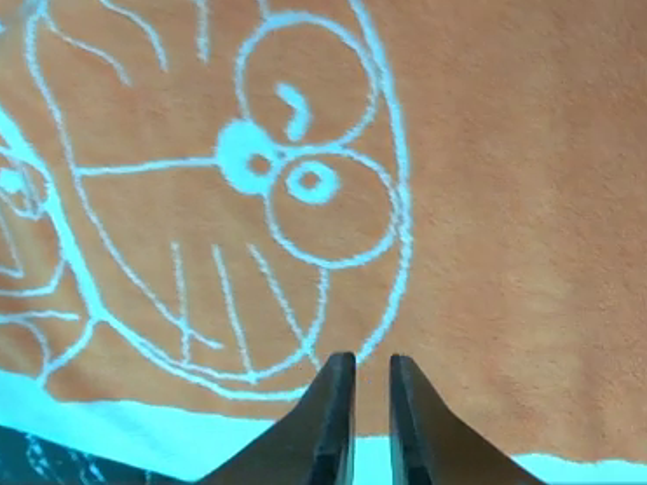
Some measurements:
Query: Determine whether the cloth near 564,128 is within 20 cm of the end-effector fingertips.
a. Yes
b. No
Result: a.
